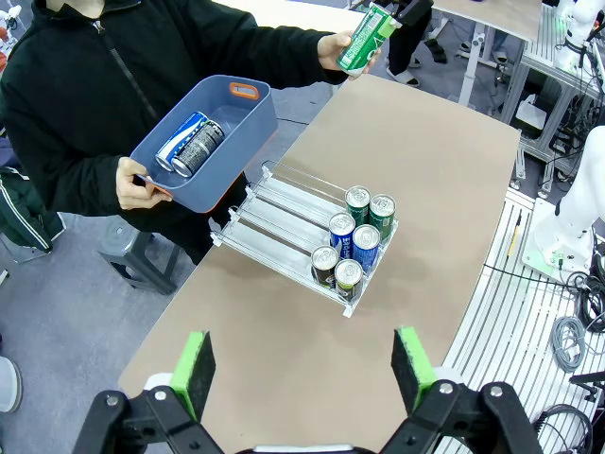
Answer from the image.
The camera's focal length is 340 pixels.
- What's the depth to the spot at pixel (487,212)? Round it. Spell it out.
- seventy-seven centimetres
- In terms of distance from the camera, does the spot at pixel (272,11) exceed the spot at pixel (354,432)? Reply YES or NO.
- YES
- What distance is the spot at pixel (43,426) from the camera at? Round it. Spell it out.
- one hundred thirty-seven centimetres
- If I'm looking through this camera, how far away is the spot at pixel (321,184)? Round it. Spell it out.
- eighty-seven centimetres
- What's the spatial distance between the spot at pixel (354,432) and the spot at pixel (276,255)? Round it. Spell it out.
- forty-three centimetres
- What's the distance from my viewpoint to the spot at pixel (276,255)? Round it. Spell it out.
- seventy-eight centimetres
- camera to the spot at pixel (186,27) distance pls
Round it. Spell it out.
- sixty-six centimetres
